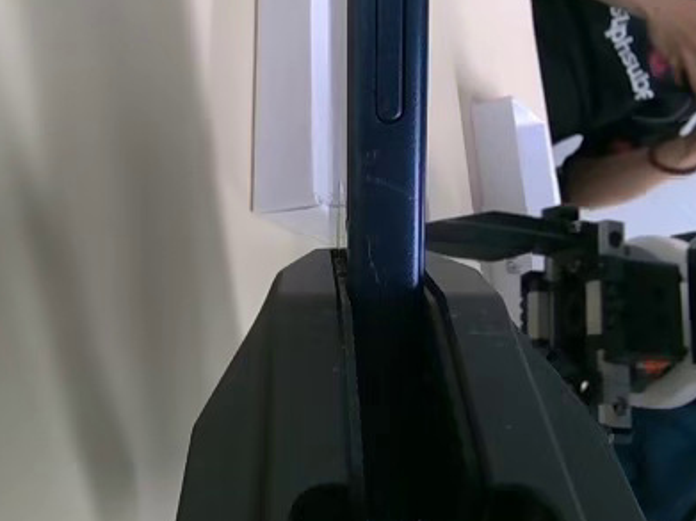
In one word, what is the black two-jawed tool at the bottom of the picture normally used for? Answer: Gripping
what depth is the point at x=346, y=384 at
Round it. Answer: 7 cm
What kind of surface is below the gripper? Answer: It is a plain, pale surface that looks like a tabletop.
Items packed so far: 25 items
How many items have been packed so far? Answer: 25 items
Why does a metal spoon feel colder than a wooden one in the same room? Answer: Metal conducts heat away from your hand faster than wood does.
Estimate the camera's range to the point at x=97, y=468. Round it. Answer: 14 cm
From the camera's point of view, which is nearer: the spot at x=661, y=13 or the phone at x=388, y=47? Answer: the phone
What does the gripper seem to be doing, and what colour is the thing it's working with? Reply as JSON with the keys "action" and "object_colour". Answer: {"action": "holding a slim object", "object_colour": "dark blue"}
